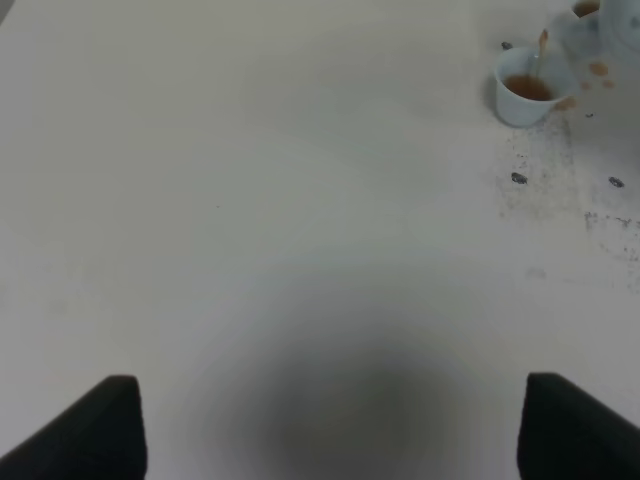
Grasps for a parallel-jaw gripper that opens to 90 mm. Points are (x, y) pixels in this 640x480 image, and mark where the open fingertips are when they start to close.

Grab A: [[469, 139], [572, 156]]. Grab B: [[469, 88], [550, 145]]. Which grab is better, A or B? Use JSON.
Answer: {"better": "B", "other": "misses"}

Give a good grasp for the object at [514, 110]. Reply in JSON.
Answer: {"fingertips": [[472, 84], [575, 120]]}

